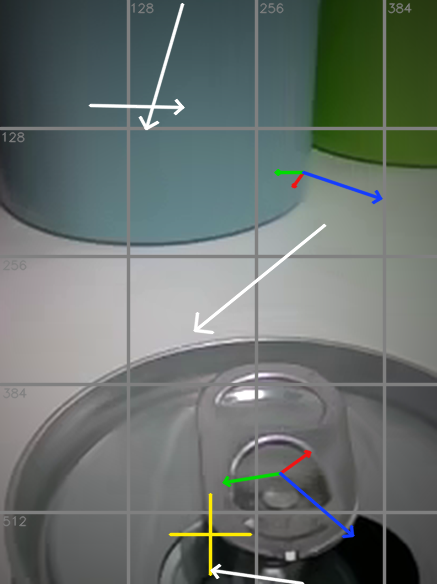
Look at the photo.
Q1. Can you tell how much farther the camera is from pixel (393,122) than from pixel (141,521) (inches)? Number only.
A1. 14.0

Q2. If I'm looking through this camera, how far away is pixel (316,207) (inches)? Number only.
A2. 15.8

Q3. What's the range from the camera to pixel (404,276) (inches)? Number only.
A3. 13.4

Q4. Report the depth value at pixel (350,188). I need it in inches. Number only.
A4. 16.6

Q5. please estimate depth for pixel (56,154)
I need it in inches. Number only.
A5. 14.0

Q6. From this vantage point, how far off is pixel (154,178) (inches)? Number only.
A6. 13.9

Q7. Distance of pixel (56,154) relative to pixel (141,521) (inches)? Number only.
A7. 11.5

